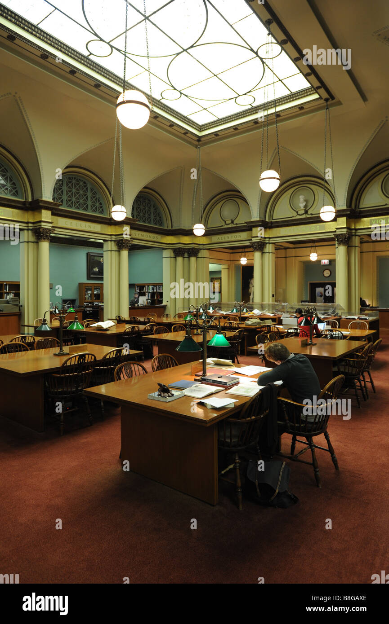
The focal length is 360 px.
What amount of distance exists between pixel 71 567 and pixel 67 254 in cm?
1590

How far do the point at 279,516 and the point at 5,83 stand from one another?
9.45 m

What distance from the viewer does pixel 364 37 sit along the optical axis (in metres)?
6.25

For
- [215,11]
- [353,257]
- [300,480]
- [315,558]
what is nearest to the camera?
[315,558]

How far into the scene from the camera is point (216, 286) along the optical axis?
20.2 m

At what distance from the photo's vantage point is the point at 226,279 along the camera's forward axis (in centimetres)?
1986

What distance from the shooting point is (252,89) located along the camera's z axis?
8.95 meters

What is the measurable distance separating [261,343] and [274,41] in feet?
19.1

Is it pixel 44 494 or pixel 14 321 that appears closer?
pixel 44 494

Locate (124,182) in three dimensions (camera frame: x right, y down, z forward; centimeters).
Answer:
(-237, -437, 1217)

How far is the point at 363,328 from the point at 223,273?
11156 mm

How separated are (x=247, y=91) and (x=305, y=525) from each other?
9.64 meters

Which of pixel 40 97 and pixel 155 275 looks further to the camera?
pixel 155 275

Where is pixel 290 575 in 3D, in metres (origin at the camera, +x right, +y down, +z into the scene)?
(0.55, 1.52, 2.08)

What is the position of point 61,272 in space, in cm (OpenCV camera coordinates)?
(-605, -181, 1638)

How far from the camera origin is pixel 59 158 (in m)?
10.0

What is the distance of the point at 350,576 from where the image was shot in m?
2.08

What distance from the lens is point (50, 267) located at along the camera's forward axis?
628 inches

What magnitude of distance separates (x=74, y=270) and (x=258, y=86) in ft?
37.2

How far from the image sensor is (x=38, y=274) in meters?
10.6

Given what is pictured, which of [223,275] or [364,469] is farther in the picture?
[223,275]

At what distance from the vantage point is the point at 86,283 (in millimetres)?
17219

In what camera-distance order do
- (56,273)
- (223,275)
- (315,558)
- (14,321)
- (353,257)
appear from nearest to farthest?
(315,558) < (14,321) < (353,257) < (56,273) < (223,275)
